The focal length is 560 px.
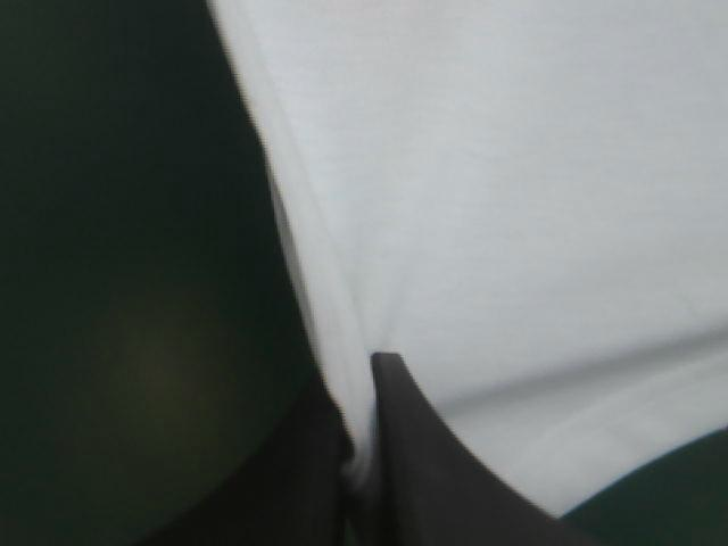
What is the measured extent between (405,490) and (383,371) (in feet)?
0.120

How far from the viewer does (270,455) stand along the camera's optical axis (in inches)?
3.08

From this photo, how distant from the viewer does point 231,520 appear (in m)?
0.062

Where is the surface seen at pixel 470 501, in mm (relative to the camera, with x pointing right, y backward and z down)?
(13, -67, 30)

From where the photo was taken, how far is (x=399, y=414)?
3.52 inches

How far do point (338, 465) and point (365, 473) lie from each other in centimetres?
1.1

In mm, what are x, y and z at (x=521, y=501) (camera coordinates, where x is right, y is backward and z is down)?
(19, -68, 31)

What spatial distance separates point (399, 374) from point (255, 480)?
0.039 metres

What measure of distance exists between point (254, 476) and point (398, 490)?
0.061ft

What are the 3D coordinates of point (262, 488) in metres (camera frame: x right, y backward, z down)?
(-0.012, -0.070, 0.030)

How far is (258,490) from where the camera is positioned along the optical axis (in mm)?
69

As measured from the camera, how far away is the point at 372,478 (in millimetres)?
87

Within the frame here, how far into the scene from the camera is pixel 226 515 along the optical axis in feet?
0.208

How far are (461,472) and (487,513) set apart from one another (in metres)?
0.010

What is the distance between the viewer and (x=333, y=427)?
0.086 meters

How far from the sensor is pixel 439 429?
0.086m

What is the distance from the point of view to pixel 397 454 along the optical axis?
7.9cm
